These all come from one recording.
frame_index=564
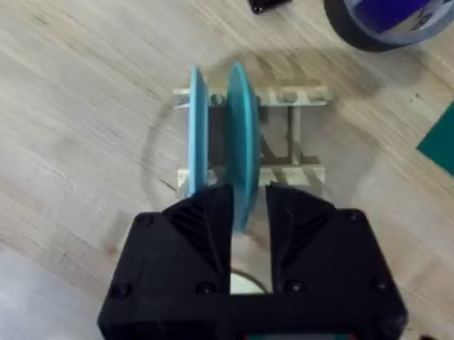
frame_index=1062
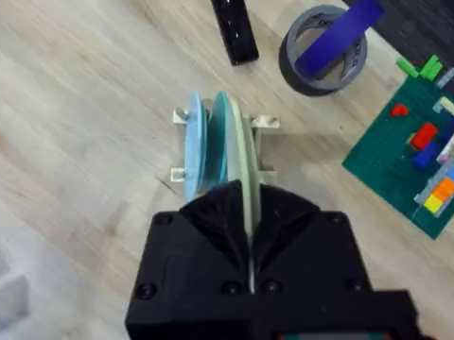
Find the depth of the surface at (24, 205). 41.8 cm.
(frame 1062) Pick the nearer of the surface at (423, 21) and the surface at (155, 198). The surface at (155, 198).
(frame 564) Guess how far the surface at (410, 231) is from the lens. 31.5 cm.
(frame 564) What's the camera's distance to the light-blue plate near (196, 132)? 18.6 cm.
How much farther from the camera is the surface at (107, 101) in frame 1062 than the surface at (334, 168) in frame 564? 11.2 cm.
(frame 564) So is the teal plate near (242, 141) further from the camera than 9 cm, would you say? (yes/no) Yes.
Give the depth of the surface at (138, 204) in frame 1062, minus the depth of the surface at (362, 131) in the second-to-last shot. 12.6 cm.
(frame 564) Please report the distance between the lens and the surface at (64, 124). 30.6 cm.
